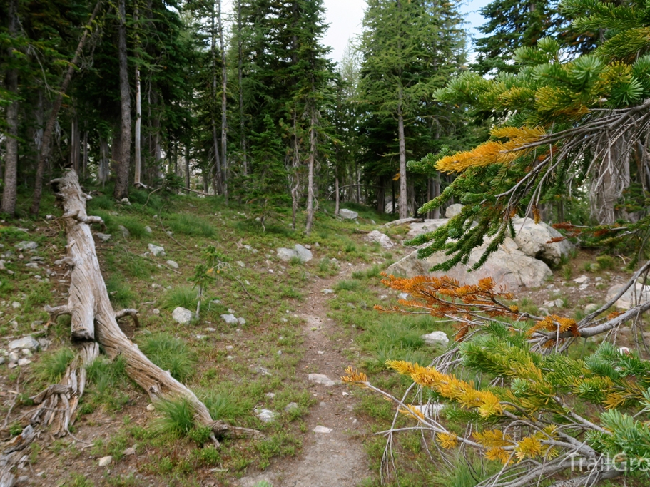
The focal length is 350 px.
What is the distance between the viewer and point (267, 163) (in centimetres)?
1321

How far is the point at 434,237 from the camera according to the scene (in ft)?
8.52

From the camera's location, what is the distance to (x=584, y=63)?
4.35 feet

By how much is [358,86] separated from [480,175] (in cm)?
2267

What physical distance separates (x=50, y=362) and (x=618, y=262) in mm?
12528

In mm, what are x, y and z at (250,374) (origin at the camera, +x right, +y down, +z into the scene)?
(-1279, 2252, 5992)

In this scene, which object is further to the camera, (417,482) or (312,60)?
(312,60)

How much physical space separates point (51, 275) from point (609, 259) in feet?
44.6

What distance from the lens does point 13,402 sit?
15.1 feet

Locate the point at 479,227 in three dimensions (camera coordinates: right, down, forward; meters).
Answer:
(1.14, -0.12, 2.53)

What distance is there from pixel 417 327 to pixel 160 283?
617 centimetres

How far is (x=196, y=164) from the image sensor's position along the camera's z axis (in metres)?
30.8

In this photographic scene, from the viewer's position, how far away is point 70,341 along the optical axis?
5.76 m

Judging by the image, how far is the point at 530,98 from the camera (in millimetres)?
1545

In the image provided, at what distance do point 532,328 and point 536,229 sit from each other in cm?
1072

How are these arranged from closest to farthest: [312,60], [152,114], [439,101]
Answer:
[439,101] → [312,60] → [152,114]

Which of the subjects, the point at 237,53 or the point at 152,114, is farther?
the point at 237,53

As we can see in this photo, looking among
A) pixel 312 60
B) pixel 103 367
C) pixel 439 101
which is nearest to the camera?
pixel 439 101

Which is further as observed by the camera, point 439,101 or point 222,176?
point 222,176

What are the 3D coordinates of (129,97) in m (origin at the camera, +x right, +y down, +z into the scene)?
(-7.26, -5.45, 13.14)

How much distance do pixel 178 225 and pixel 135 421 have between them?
27.4 ft

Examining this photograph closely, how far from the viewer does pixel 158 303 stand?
25.3 ft

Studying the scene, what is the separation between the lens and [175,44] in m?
16.3
